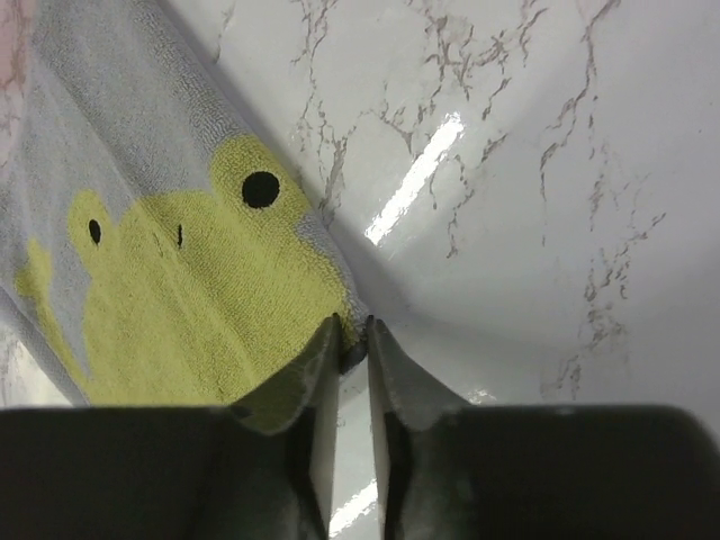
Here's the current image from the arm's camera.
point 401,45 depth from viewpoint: 14 cm
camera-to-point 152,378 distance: 24 cm
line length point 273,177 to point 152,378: 14 cm
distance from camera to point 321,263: 16 cm
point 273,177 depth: 17 cm
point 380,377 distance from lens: 10 cm
